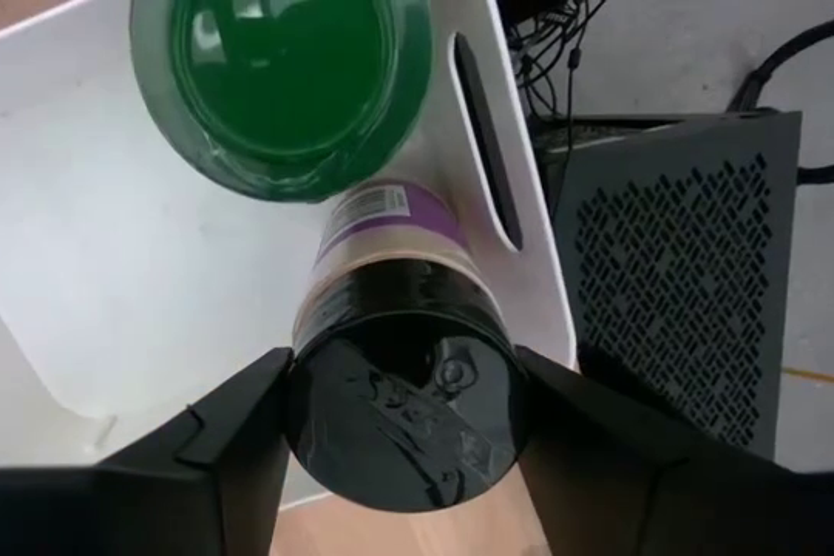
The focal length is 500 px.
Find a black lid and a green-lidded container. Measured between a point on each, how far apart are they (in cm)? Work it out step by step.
Black lid: pixel (408, 410), depth: about 8.4 cm
Green-lidded container: pixel (283, 77), depth: about 6.7 cm
Gap in the image plane: about 5.3 cm
Depth gap = 8.4 - 6.7 = 1.7 cm
Straight-line distance = sqrt(gap in the image plane^2 + depth gap^2) = sqrt(5.3^2 + 1.7^2) = 5.6 cm
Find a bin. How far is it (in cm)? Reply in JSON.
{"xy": [20, 264], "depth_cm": 18.6}
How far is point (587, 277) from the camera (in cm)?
49.4
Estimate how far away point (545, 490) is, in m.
0.09
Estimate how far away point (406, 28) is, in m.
0.07
